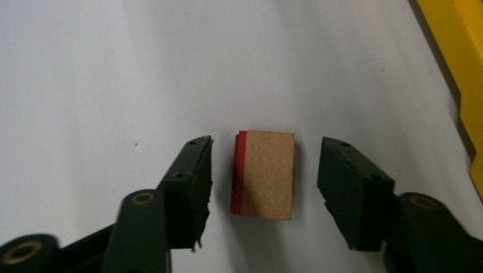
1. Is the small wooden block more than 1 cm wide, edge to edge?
Yep.
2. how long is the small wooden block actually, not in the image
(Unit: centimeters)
Around 4 cm.
